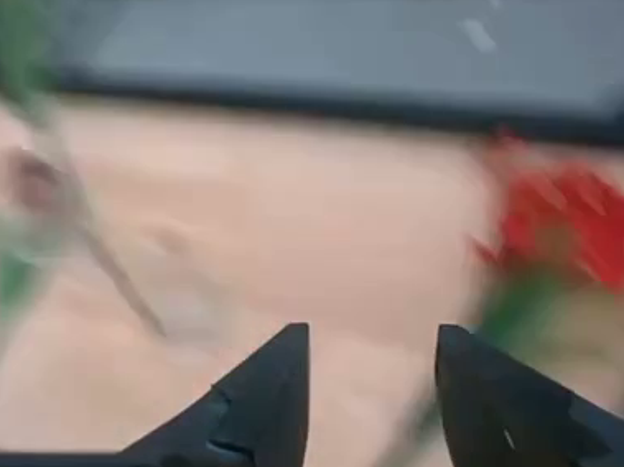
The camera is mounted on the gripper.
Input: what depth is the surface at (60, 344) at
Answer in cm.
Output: 39.5 cm
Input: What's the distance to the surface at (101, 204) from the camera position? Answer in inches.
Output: 17.4 in
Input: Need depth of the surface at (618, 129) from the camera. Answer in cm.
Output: 33.3 cm
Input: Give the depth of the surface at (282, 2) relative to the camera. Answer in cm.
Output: 48.3 cm
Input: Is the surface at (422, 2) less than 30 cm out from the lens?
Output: no
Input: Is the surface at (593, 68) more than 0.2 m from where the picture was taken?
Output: yes
